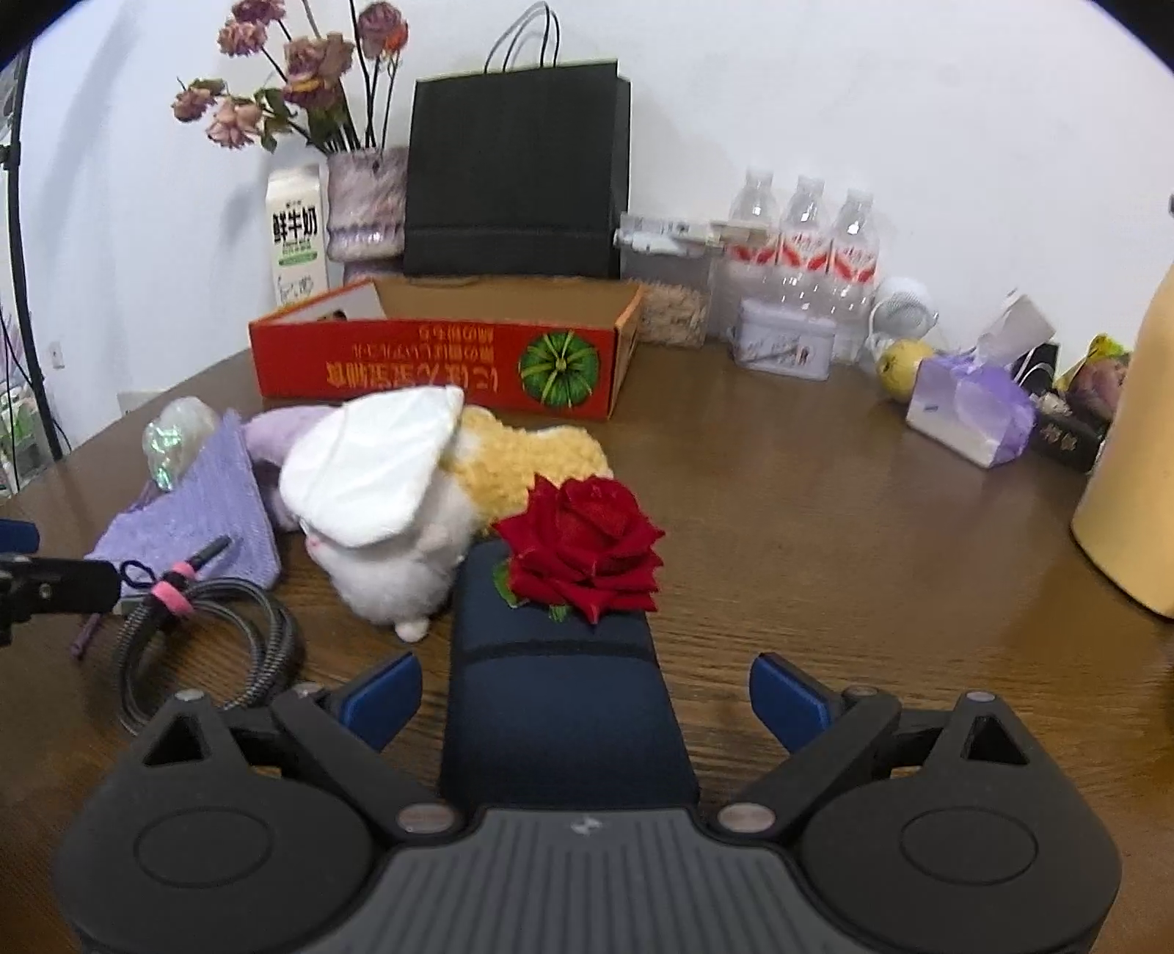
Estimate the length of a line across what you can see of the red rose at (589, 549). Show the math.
Physical span ≈ 4.7 cm
Endpoints: (510, 548), (654, 551)
Apparent span = √((654 − 510)² + (551 − 548)²) = 144 px
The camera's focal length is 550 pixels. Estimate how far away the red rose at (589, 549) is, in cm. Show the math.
Distance = focal length × physical span ÷ apparent span = 550 × 4.7 ÷ 144 = 18.0 cm
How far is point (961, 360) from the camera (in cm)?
38.4
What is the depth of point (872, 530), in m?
0.288
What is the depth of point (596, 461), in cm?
23.8
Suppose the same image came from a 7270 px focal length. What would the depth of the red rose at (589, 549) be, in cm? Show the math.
Distance = focal length × physical span ÷ apparent span = 7270 × 4.7 ÷ 144 = 237.3 cm
